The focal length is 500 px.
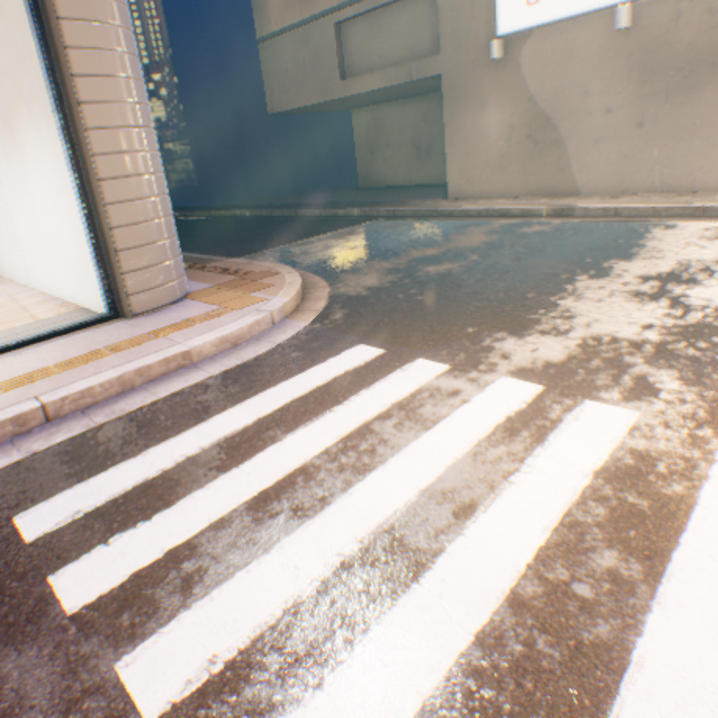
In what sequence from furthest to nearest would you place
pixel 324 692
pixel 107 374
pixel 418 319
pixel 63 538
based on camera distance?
pixel 418 319 > pixel 107 374 > pixel 63 538 > pixel 324 692

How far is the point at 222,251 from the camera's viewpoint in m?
11.4

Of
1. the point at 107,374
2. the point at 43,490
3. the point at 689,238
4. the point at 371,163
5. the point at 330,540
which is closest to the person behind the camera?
the point at 330,540

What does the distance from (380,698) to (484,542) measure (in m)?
0.89

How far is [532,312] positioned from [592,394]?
1874mm

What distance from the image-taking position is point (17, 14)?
17.1ft

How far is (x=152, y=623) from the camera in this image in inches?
91.1

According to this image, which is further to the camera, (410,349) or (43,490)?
(410,349)

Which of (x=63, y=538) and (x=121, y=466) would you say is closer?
(x=63, y=538)

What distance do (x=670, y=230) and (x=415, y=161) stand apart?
42.0 ft

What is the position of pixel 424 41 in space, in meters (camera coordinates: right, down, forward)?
(1.78, -8.68, 12.90)

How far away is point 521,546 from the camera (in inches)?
100.0

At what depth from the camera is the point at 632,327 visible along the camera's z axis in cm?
480

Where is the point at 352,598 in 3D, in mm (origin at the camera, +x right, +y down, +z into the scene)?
(-37, 1045, 2350)

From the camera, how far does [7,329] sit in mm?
6335

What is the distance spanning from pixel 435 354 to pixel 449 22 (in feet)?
37.1

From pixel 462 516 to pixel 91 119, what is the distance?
553cm

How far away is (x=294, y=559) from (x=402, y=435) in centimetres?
120

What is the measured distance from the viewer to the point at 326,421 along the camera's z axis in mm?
3775

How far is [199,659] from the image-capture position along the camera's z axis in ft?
7.03

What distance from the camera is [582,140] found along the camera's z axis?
11.1 metres

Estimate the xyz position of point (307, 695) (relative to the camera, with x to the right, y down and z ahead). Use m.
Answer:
(-0.20, 1.22, 1.98)
